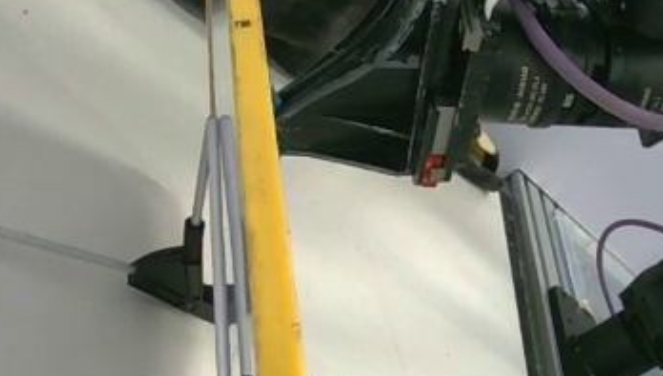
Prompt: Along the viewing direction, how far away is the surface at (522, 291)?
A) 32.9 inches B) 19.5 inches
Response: A

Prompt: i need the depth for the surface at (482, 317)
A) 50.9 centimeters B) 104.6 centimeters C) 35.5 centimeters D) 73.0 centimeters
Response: D

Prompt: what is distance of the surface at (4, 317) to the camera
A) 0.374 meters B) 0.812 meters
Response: A

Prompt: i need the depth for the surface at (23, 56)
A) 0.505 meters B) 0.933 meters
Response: A

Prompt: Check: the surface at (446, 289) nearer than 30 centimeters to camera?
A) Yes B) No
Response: B

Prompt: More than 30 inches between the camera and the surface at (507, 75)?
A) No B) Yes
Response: A

